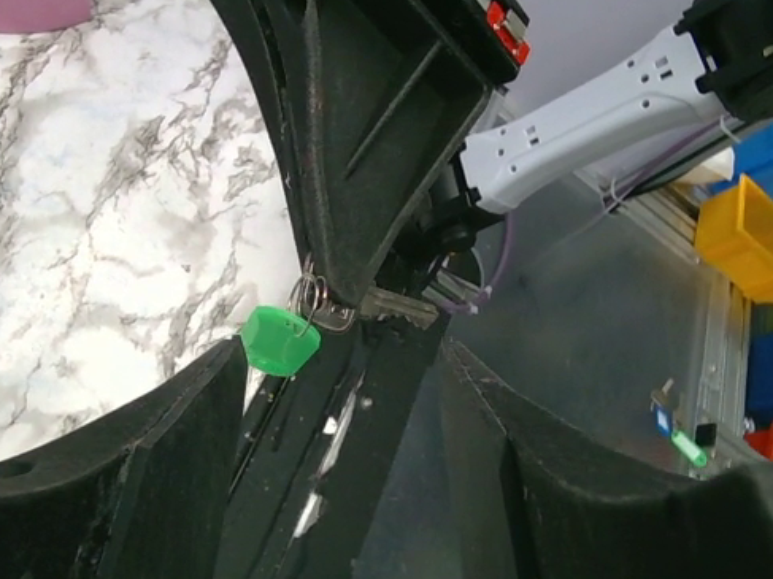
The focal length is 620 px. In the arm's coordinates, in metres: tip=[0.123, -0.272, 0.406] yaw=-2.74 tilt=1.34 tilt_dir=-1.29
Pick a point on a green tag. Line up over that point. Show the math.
Green tag: at (280, 338)
Going straight down, the gripper lands at: (122, 500)
Gap right in the picture ≈ -0.005 m, ignoring height (the point only appears right of the landing spot because of the viewpoint)
Gap up in the picture ≈ 0.013 m
Picture right, in the arm's axes = (cos(yaw), sin(yaw)) = (cos(-2.74), sin(-2.74)) = (-0.920, -0.391)
Picture up, in the arm's axes = (-sin(yaw), cos(yaw)) = (0.391, -0.920)
Move = gap right × picture right + gap up × picture up = -0.005 × (-0.920, -0.391) + 0.013 × (0.391, -0.920) = (0.010, -0.010) m
Target = tip + move = (0.123, -0.272) + (0.010, -0.010) = (0.133, -0.282) m
Distance to move = √(0.010² + (-0.010)²) = 0.014 m
Lined up before moving (within 0.02 m)? 0.014 < 0.02, so yes
